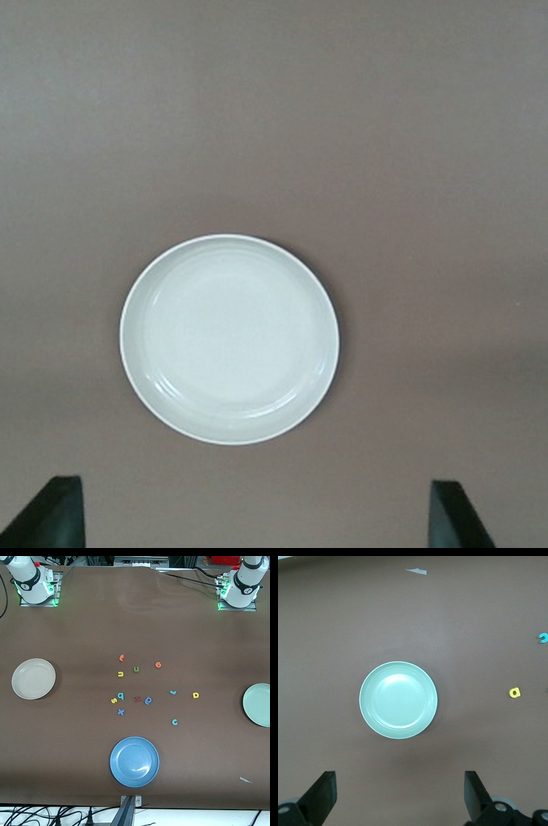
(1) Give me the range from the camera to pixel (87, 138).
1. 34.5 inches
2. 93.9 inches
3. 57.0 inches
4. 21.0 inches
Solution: 4
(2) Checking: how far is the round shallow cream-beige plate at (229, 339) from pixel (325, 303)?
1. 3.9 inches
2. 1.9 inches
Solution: 1
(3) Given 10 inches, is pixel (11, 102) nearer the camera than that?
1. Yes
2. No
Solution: 2
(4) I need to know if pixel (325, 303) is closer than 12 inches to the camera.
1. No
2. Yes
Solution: 1
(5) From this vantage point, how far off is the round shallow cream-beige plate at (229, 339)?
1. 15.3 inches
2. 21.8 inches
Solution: 2
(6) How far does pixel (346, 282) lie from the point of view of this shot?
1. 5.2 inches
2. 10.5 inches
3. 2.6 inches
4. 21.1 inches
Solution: 4
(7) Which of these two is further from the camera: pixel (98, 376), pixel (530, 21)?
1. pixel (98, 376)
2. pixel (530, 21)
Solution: 1
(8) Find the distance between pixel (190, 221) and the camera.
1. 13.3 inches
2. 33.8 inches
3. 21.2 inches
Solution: 3
